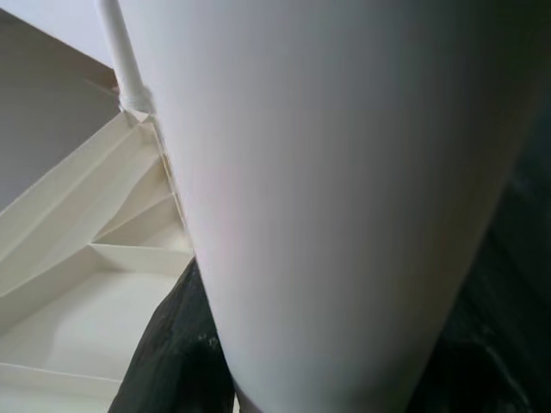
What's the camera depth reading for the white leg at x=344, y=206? about 57 mm
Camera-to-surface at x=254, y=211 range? about 61 mm
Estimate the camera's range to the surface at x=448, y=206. about 61 mm
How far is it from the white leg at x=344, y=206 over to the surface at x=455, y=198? about 20 mm
